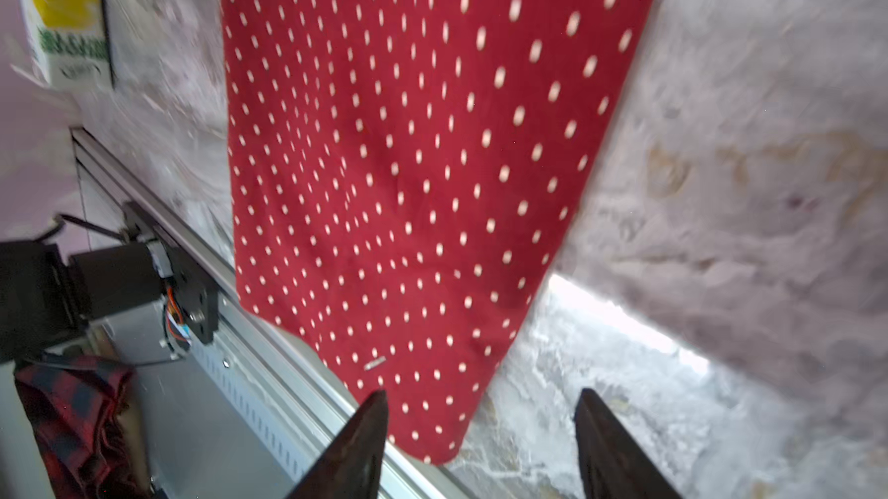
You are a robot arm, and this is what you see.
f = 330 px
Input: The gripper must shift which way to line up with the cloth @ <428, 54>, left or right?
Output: Left
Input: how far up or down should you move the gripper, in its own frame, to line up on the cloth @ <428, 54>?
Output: Up: 0.083 m
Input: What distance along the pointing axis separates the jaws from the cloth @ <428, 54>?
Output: 0.093 m
